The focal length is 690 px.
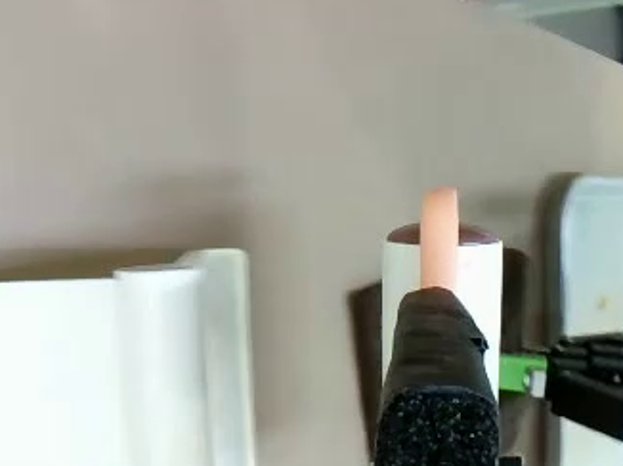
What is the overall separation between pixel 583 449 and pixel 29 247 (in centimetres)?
54.5

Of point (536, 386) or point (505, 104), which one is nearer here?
point (536, 386)

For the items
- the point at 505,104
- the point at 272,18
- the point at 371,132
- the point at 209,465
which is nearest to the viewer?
the point at 209,465

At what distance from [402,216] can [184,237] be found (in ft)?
0.499

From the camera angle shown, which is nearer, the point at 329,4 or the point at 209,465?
the point at 209,465

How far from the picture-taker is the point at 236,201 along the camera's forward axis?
1.058ft

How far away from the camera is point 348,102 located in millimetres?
376

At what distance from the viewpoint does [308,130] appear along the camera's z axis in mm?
355

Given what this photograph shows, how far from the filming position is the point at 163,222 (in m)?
0.295

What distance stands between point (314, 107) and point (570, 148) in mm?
310

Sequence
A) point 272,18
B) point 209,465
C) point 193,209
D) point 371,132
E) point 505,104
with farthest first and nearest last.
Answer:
1. point 505,104
2. point 371,132
3. point 272,18
4. point 193,209
5. point 209,465

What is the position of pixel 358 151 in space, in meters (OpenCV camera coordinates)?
(0.025, -0.045, 0.381)

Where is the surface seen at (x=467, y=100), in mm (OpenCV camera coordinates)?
(104, -91, 458)

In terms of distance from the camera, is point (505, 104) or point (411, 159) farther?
point (505, 104)

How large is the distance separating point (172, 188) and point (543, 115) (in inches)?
13.81

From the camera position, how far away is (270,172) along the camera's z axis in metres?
0.338

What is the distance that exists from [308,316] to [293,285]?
0.063 feet

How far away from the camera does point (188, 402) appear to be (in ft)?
0.650

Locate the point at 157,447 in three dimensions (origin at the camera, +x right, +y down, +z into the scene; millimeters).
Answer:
(-46, 63, 196)

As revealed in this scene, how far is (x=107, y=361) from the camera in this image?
211mm

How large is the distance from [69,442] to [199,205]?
0.128 metres

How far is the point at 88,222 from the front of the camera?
0.888 ft

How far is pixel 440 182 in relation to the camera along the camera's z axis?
0.435 meters
